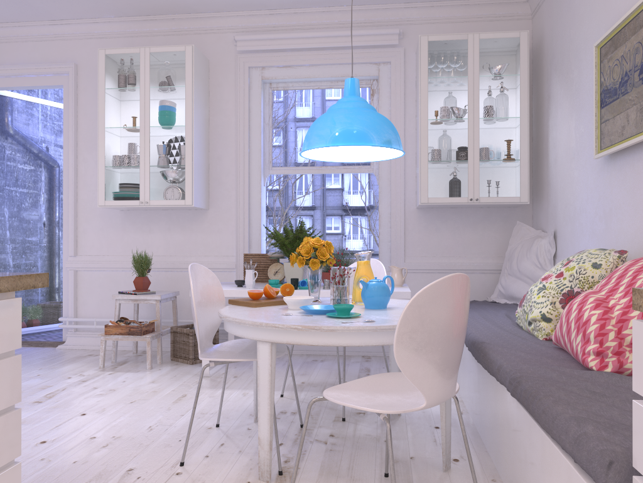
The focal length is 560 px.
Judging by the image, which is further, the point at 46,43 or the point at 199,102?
the point at 46,43

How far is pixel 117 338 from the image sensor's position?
4174mm

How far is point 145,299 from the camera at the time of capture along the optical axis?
14.2 ft

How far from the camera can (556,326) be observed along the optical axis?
8.47 feet

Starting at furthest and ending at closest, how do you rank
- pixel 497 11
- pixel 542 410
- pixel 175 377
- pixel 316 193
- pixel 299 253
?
pixel 316 193 → pixel 497 11 → pixel 175 377 → pixel 299 253 → pixel 542 410

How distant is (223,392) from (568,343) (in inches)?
64.5

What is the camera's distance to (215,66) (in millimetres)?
4888

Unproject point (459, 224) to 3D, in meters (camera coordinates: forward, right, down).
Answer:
(4.64, 1.15, -0.14)

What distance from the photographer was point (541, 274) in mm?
3998

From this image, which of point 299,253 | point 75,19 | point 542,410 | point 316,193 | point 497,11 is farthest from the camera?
point 316,193

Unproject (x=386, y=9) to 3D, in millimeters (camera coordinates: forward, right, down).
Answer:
(4668, 545, -1945)

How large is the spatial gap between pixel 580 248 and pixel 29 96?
5360 mm

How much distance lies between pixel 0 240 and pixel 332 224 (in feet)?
14.0

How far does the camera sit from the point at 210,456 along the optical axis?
2441 mm

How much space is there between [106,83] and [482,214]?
329cm

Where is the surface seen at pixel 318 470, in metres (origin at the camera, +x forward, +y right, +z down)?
(2.29, -0.01, 0.94)

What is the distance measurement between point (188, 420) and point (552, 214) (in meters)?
2.85

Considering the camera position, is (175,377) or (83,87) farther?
(83,87)

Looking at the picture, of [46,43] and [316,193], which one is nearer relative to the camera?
[46,43]

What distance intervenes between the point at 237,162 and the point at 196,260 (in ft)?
3.04

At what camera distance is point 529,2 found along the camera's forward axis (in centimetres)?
453

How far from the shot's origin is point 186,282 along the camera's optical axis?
193 inches

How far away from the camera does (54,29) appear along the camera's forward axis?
5.04m
